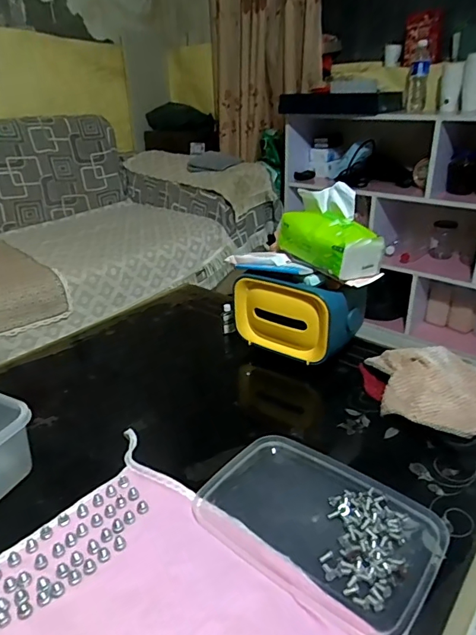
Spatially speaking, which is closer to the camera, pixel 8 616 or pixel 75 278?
pixel 8 616

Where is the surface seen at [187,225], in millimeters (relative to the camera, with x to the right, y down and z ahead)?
(-206, -371, 1842)

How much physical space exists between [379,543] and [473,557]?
92 millimetres

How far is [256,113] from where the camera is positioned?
7.944ft

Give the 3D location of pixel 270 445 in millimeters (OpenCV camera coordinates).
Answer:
(41, 164, 580)

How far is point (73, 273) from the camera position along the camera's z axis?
54.76 inches

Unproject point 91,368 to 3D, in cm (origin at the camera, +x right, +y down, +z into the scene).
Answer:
(-24.9, 8.7, 77.2)

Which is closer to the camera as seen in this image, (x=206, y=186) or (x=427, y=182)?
(x=206, y=186)

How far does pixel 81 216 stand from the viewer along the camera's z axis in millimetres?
2062

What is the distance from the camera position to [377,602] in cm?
39.7

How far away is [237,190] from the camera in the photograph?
6.199 feet

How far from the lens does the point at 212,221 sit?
6.168 feet

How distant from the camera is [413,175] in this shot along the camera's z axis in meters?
2.20

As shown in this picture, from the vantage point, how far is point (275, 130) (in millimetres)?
2418

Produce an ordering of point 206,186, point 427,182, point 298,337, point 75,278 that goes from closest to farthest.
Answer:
1. point 298,337
2. point 75,278
3. point 206,186
4. point 427,182

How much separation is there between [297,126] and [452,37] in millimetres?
971

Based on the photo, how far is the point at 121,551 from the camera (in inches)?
18.03

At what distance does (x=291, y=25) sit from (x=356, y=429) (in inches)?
89.29

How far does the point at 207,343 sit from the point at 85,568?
0.45 metres

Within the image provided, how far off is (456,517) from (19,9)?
2487 millimetres

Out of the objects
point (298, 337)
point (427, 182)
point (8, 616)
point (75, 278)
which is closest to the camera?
point (8, 616)

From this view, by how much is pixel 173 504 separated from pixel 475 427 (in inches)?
14.80
